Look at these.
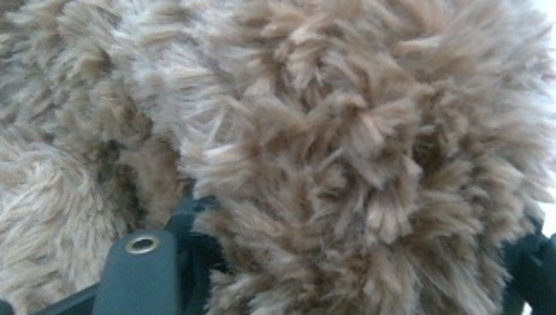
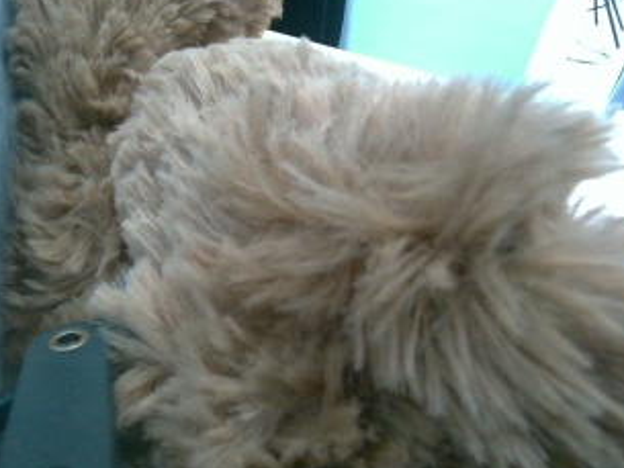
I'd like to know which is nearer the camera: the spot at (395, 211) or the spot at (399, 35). spot at (395, 211)
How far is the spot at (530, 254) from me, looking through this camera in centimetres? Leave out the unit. 6.6
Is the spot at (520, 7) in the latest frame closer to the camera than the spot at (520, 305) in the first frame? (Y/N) N.
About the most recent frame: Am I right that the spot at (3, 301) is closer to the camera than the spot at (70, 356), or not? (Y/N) N.
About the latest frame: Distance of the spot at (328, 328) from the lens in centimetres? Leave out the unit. 6.7
